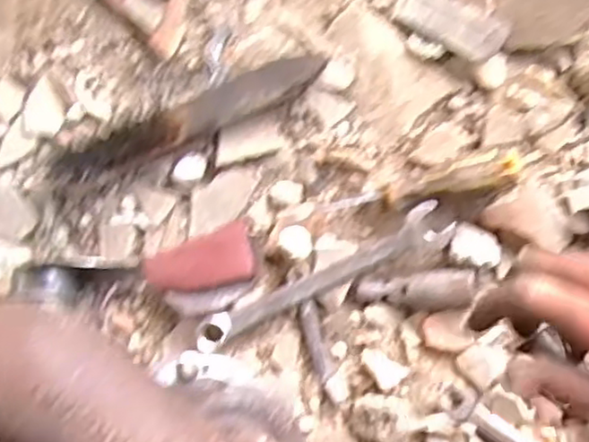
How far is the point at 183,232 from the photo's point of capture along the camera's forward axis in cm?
54.6

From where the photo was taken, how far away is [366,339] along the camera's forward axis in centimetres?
52.6

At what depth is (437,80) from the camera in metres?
0.51

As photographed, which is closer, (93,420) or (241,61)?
(93,420)

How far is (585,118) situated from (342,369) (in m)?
0.26

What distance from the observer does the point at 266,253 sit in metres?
0.53

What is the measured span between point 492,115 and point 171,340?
303 millimetres

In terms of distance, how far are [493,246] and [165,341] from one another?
26.6 centimetres

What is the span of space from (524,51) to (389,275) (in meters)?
0.20

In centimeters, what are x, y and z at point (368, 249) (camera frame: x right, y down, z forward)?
(5.6, 2.1, 50.8)

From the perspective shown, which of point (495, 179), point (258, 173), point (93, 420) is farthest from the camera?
point (258, 173)

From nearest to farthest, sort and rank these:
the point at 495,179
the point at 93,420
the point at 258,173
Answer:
the point at 93,420 → the point at 495,179 → the point at 258,173

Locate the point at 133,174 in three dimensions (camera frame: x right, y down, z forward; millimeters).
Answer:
(-131, -38, 554)

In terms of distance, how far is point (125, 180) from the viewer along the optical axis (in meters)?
0.55

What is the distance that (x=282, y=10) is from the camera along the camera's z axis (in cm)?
53.4

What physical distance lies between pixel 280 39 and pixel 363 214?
6.08 inches

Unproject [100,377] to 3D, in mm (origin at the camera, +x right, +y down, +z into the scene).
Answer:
(-80, 65, 284)

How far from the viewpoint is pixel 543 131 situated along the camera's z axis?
49.9 centimetres

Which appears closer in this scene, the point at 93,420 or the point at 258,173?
the point at 93,420

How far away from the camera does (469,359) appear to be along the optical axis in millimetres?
520

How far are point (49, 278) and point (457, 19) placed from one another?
362mm

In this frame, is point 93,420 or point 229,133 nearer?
point 93,420

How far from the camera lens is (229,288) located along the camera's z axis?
0.54m
